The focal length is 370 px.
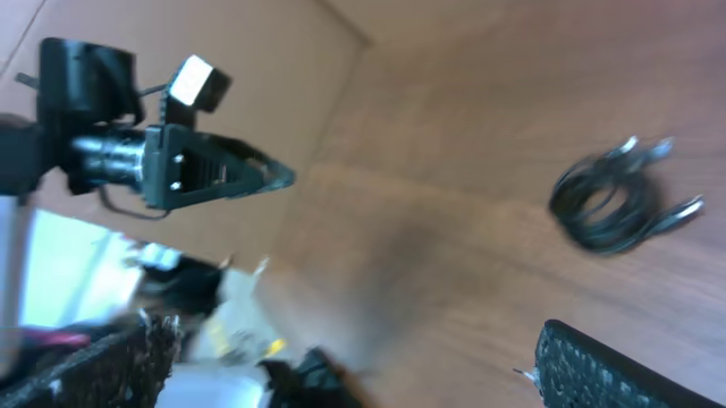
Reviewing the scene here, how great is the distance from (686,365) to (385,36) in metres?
0.94

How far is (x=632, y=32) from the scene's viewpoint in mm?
476

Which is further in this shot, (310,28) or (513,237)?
(310,28)

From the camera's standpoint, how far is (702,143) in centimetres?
37.1

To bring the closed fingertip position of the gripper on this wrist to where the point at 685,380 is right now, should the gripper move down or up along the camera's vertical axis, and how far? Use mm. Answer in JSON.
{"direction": "down", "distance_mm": 117}

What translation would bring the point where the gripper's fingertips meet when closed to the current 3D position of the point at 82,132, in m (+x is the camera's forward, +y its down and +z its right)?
(0.233, -0.098, -0.249)

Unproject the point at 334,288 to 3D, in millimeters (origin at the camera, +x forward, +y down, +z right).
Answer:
(740, 173, -52)

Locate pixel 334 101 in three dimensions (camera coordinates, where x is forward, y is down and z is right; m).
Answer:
(1.094, -0.300, -0.076)

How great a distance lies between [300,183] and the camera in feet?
3.51

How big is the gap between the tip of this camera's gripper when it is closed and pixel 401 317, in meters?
0.51

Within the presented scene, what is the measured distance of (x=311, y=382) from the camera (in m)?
0.62

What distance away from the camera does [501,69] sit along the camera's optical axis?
63.0 cm

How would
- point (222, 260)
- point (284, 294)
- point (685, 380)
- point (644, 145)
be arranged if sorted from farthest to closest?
point (222, 260), point (284, 294), point (644, 145), point (685, 380)

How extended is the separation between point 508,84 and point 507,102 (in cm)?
3.8

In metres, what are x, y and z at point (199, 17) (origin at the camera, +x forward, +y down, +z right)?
(0.854, -0.433, -0.376)

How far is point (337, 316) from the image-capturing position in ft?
2.28

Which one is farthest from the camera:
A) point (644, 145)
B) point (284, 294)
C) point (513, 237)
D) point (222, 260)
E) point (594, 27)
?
point (222, 260)

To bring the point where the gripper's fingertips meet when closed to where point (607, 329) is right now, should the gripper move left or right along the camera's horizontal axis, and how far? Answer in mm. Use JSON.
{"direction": "right", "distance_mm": 250}

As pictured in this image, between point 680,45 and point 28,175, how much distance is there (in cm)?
68.1

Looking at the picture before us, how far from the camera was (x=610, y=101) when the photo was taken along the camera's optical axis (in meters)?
0.46

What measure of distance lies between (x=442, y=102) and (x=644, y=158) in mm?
377

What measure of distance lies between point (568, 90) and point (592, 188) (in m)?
0.17

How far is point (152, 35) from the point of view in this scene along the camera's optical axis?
81.1 cm

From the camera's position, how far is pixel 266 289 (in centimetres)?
96.5

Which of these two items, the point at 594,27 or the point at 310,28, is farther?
the point at 310,28

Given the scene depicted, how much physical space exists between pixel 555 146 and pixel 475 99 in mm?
198

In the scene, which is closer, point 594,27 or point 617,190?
point 617,190
